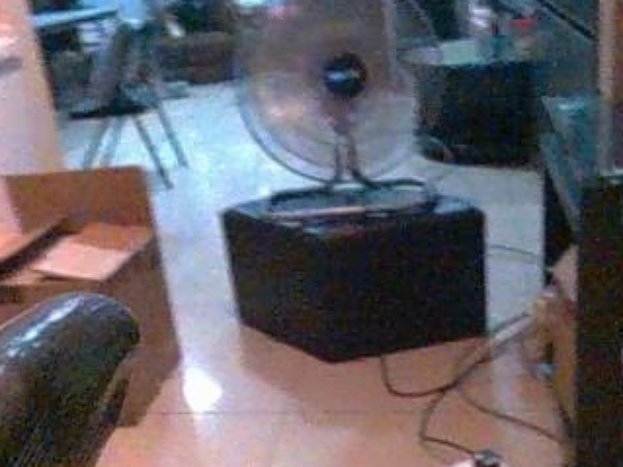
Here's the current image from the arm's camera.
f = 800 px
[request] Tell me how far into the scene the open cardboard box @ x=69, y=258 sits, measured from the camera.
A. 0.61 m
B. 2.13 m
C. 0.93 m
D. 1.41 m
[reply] D
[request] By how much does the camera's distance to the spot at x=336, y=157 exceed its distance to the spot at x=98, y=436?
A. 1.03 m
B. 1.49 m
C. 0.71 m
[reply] B
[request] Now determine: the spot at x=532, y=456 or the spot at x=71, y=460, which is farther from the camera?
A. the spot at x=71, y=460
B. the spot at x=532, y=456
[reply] B
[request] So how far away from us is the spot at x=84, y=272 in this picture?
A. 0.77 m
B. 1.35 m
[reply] B
